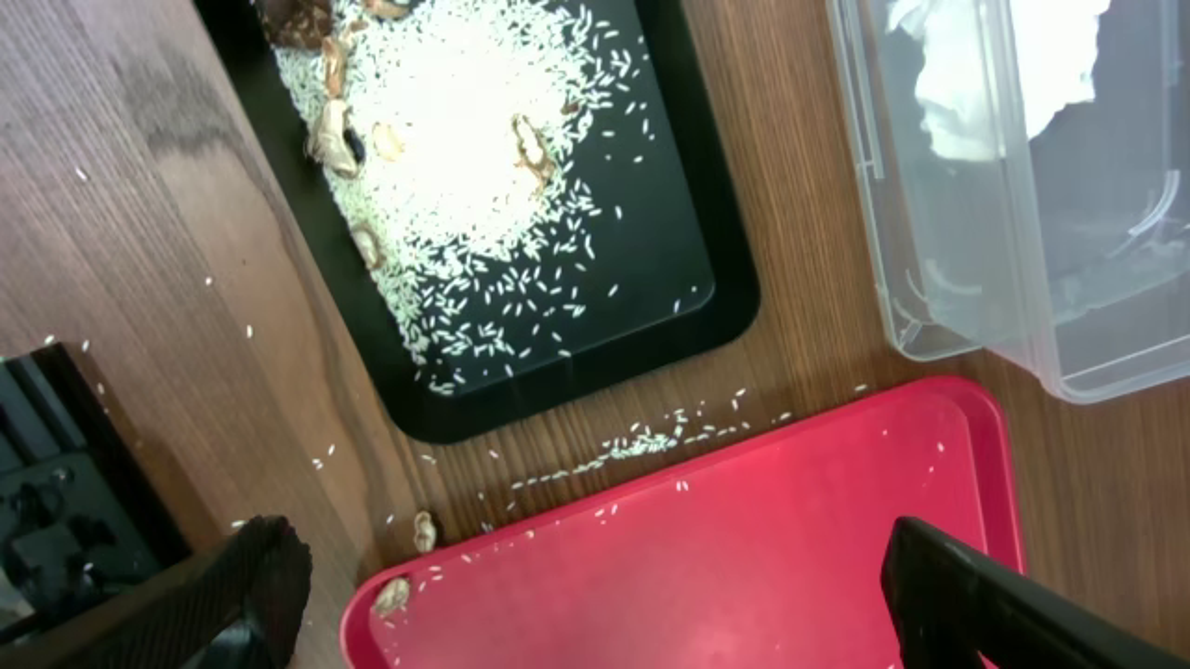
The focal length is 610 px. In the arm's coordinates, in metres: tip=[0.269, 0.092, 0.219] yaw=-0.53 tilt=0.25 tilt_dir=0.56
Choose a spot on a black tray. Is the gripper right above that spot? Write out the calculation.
Black tray: pixel (672, 251)
Spot straight below the gripper: (543, 298)
Gap right in the image ~ 0.067 m
Gap up in the image ~ 0.023 m
Image right, in the arm's axes = (cos(yaw), sin(yaw)) = (cos(-0.53), sin(-0.53)) = (0.863, -0.506)
Image up, in the arm's axes = (-sin(yaw), cos(yaw)) = (0.506, 0.863)
Move = gap right * image right + gap up * image up = 0.067 * (0.863, -0.506) + 0.023 * (0.506, 0.863) = (0.069, -0.014) m
Goal = tip + move = (0.269, 0.092) + (0.069, -0.014) = (0.338, 0.078) m
Length of the move = sqrt(0.069**2 + (-0.014)**2) = 0.070 m
Lined up (within 0.02 m)? 0.070 >= 0.02, so no
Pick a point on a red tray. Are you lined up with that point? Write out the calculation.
Red tray: pixel (703, 567)
Spot straight below the gripper: (543, 298)
Gap right in the image ~ 0.096 m
Gap up in the image ~ -0.171 m
Image right, in the arm's axes = (cos(yaw), sin(yaw)) = (cos(-0.53), sin(-0.53)) = (0.863, -0.506)
Image up, in the arm's axes = (-sin(yaw), cos(yaw)) = (0.506, 0.863)
Move = gap right * image right + gap up * image up = 0.096 * (0.863, -0.506) + (-0.171) * (0.506, 0.863) = (-0.004, -0.196) m
Goal = tip + move = (0.269, 0.092) + (-0.004, -0.196) = (0.265, -0.104) m
Length of the move = sqrt((-0.004)**2 + (-0.196)**2) = 0.196 m
Lined up (within 0.02 m)? 0.196 >= 0.02, so no
